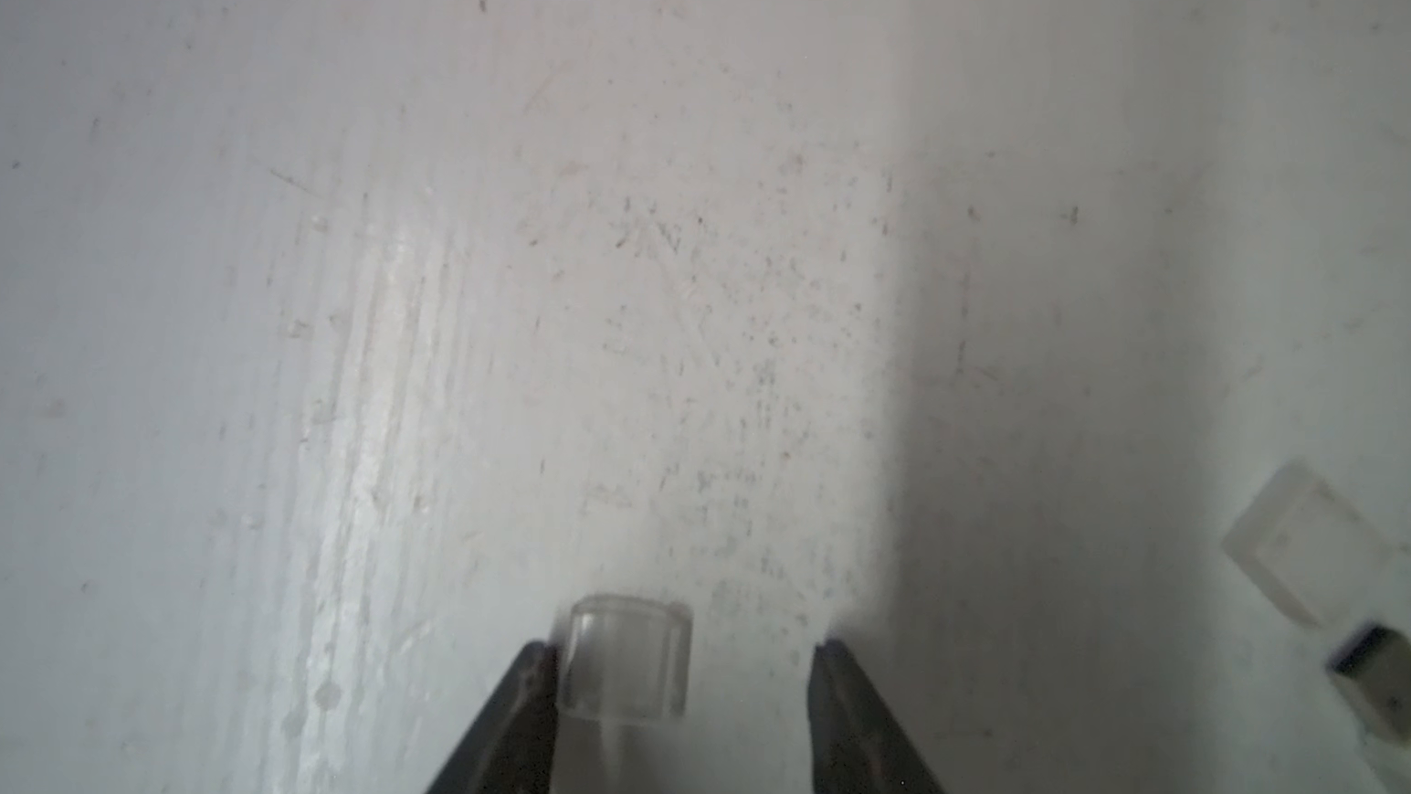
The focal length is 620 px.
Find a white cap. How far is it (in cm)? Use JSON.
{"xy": [1304, 549], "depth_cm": 10.6}
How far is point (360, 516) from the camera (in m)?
0.099
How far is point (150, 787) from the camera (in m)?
0.093
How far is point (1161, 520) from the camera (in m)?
0.106
